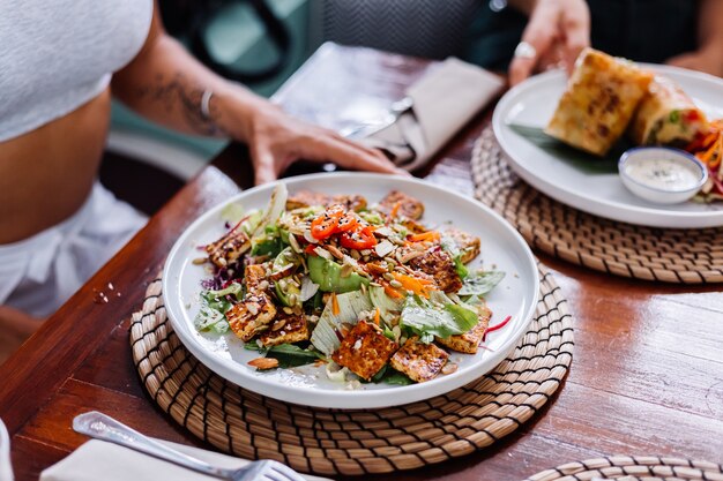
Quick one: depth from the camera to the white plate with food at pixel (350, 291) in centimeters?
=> ~89.0 cm
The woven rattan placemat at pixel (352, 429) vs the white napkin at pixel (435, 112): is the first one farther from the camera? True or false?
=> false
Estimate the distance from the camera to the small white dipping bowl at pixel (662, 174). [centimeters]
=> ~106.9 cm
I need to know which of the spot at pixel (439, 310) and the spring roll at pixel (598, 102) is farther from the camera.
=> the spring roll at pixel (598, 102)
